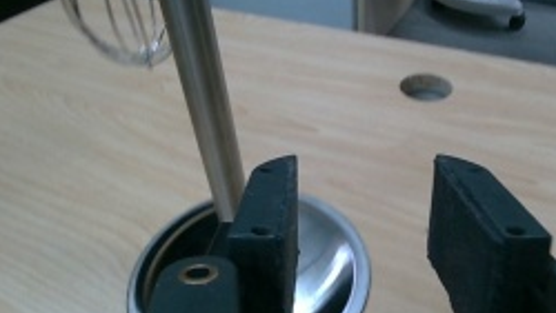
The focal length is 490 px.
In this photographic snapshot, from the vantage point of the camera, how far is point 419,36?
70.15 inches

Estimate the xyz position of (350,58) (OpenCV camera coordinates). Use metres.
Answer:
(0.076, -0.102, 0.501)

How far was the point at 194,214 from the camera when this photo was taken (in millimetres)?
340

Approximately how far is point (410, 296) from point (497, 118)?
0.20 metres

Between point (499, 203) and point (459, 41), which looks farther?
point (459, 41)

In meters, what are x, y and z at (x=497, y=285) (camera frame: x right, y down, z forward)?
(0.034, 0.020, 0.071)

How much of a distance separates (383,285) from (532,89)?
26.1 cm

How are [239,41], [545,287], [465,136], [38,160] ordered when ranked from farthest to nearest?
[239,41]
[38,160]
[465,136]
[545,287]

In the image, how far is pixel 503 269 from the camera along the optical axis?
0.07 meters

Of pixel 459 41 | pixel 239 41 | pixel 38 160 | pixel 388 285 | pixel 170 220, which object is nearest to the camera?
pixel 388 285

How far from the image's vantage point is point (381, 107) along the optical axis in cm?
42.8

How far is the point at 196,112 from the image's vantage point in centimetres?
22.5

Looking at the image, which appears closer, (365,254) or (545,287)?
(545,287)

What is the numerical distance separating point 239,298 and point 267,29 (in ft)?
1.77

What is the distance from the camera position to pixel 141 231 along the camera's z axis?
34.1cm

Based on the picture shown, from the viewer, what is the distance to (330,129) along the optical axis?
1.342 feet

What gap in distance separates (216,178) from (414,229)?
0.14 metres

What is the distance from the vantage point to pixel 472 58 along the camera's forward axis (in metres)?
0.48

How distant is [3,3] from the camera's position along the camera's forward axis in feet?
5.30

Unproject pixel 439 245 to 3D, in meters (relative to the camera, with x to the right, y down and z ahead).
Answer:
(0.034, 0.019, 0.098)

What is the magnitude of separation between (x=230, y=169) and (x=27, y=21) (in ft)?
1.80

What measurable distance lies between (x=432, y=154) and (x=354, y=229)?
0.10 meters

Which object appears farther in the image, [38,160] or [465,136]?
[38,160]
